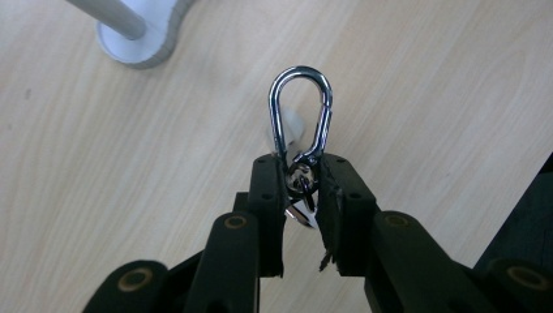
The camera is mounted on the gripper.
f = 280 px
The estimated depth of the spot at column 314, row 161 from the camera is 0.10 meters.
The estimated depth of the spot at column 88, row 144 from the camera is 0.24 meters.
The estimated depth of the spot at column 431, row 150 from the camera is 0.22 meters.
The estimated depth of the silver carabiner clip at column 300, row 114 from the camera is 0.23 meters.
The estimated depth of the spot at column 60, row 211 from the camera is 0.24 meters.
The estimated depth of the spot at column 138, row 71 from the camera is 0.23 meters.
